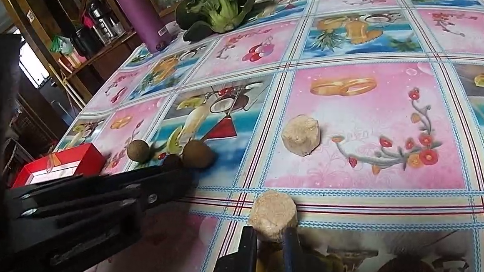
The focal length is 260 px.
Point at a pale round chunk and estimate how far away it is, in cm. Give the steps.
Pixel: (301, 136)
Endpoints: (284, 126), (319, 143)
Apparent size = √((319 - 284)² + (143 - 126)²) = 39 px
True size ≈ 2.5 cm
Depth = focal length · true size / apparent size = 260 · 2.5 / 39 = 16.7 cm
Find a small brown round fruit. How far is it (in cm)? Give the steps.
Pixel: (196, 153)
Endpoints: (182, 152), (215, 156)
Apparent size = √((215 - 182)² + (156 - 152)²) = 33 px
True size ≈ 2.4 cm
Depth = focal length · true size / apparent size = 260 · 2.4 / 33 = 18.9 cm
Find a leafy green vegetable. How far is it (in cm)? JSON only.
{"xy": [217, 7], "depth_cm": 34.6}
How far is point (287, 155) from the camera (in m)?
0.169
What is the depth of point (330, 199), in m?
0.137
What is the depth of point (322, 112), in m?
0.183
